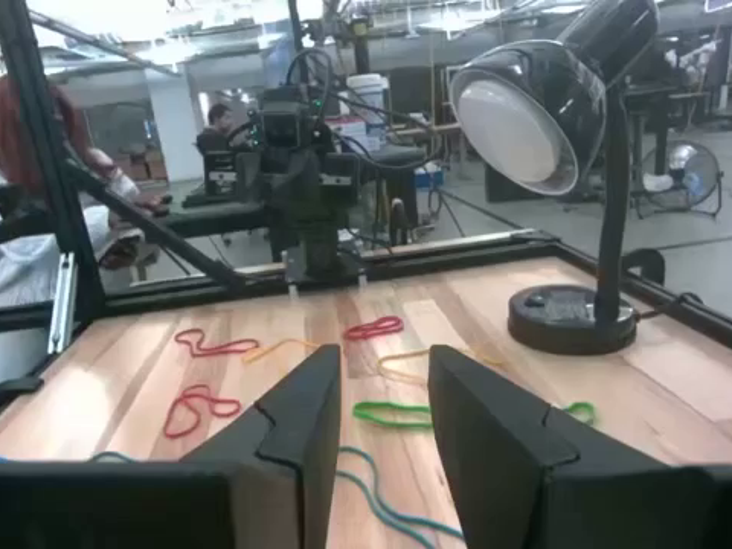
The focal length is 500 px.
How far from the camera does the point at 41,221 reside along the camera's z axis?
0.70 metres

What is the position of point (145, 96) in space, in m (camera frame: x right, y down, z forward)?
(-1.870, -1.504, 4.090)

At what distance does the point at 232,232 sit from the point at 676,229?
3492mm

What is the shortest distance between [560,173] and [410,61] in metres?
4.02

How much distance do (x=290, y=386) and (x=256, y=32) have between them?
456.2 centimetres

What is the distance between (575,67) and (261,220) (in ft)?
3.26

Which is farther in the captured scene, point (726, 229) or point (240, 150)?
point (726, 229)

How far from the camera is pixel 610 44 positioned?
380 mm

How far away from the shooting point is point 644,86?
170.31 inches

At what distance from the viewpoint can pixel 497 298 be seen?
0.66m

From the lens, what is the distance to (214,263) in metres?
0.74

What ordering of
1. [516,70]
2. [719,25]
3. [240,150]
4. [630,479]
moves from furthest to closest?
1. [719,25]
2. [240,150]
3. [516,70]
4. [630,479]

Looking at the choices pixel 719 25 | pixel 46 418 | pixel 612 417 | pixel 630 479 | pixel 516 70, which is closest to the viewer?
pixel 630 479

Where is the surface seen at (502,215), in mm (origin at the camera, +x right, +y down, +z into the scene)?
(1101, -475, 4089)

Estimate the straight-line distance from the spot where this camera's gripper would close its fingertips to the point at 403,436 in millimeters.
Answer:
314

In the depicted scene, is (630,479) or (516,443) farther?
(516,443)

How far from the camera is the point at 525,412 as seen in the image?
74mm

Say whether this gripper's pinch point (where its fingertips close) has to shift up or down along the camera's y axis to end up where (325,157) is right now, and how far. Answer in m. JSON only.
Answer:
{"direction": "up", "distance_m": 0.156}

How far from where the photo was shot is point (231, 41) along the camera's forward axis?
4.06 meters

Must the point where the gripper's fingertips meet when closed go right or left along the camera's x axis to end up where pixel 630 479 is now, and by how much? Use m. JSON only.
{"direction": "right", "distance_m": 0.020}

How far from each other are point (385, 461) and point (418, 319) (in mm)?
262

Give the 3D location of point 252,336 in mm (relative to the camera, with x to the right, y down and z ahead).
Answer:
(-145, 78, 621)

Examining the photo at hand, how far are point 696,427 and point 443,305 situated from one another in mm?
319

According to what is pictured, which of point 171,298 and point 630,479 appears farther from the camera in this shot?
point 171,298

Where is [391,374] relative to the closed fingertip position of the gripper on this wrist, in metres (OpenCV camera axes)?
(0.020, 0.081, 0.387)

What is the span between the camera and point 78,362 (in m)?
0.59

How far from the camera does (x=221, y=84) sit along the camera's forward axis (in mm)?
4146
